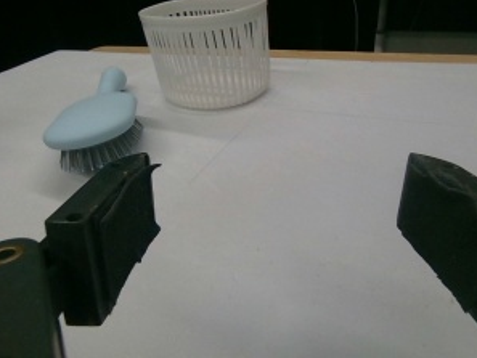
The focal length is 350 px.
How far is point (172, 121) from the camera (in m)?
0.352
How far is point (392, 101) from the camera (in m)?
0.330
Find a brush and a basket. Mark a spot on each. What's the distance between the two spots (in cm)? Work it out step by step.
Brush: pixel (93, 130), depth ≈ 25.5 cm
Basket: pixel (204, 31), depth ≈ 30.9 cm
Offset in the image plane ≈ 12.0 cm
Depth offset = 30.9 - 25.5 = 5.4 cm
Total distance = sqrt(offset in the image plane^2 + depth offset^2) = sqrt(12.0^2 + 5.4^2) = 13.2 cm
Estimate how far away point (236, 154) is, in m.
0.285
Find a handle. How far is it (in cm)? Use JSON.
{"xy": [113, 81], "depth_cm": 40.0}
